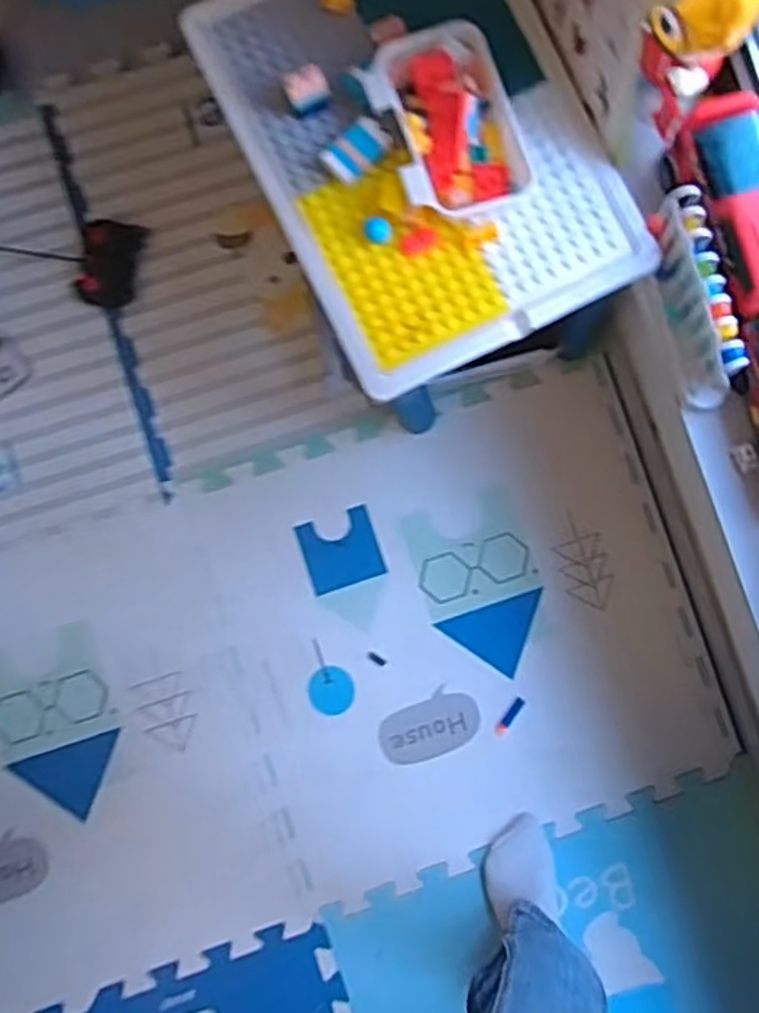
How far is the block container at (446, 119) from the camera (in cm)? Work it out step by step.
Edges: (411, 34), (484, 216)
Actual span ≈ 17.9 cm
Apparent span = √((484 − 411)² + (216 − 34)²) = 196 px
Focal length ≈ 840 px
Depth = focal length × actual span / apparent span = 840 × 17.9 / 196 = 76.7 cm
